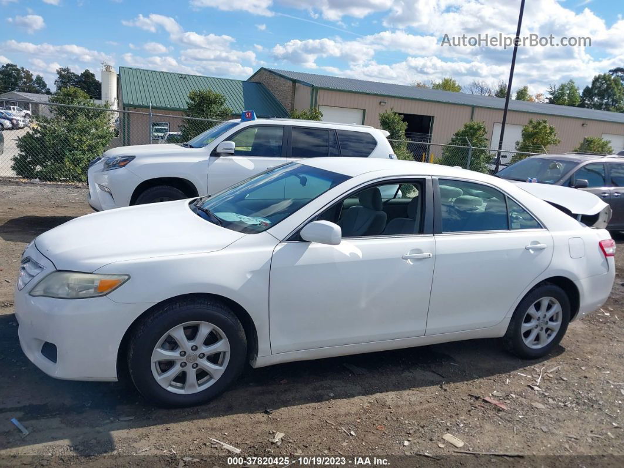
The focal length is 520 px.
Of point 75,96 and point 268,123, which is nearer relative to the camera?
point 268,123

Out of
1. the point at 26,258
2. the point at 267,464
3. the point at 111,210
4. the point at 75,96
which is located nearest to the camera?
the point at 267,464

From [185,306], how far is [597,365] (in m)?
3.71

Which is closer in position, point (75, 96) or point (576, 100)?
point (75, 96)

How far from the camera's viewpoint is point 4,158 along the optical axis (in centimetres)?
1413

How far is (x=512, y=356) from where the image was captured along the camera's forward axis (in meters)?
4.66

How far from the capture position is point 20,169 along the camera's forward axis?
1252 cm

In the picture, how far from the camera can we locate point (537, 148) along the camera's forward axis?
80.0 feet

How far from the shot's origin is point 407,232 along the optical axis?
3.97 m

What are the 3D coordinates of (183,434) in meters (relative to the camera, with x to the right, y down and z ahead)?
(-0.77, 1.21, 3.14)

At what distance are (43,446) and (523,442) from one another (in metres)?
2.93

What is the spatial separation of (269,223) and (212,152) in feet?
14.4

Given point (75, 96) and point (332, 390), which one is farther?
point (75, 96)

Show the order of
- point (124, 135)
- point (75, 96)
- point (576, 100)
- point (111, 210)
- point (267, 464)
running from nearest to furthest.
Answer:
point (267, 464) < point (111, 210) < point (75, 96) < point (124, 135) < point (576, 100)

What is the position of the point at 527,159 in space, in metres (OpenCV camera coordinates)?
(4.38, -1.52, 10.57)

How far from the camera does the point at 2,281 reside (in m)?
5.42

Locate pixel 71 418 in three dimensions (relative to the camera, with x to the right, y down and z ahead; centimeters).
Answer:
(-149, 114, 321)

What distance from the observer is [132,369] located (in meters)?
3.17

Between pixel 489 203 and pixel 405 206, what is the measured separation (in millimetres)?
754

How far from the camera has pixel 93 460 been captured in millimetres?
2846

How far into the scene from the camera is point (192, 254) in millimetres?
3264

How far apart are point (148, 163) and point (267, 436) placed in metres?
5.17

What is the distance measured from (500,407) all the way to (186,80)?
32.3 meters
